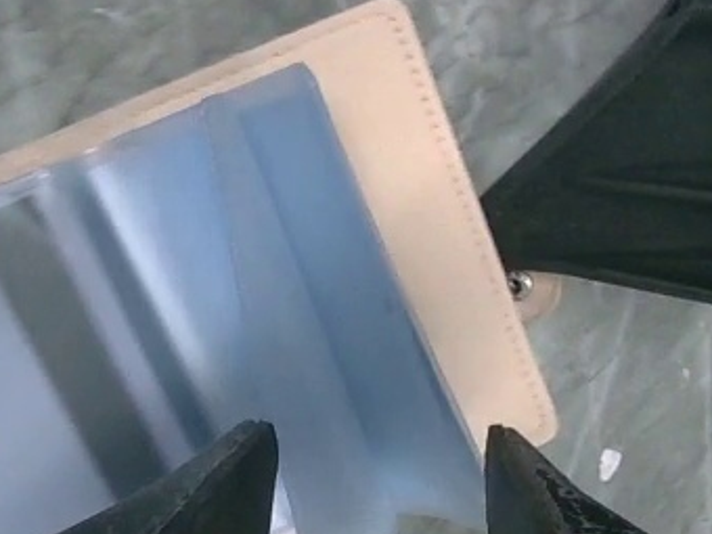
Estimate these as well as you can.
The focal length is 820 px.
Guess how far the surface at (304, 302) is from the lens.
6.4in.

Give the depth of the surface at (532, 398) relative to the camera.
7.3in.

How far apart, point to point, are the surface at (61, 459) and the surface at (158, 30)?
3.6in.

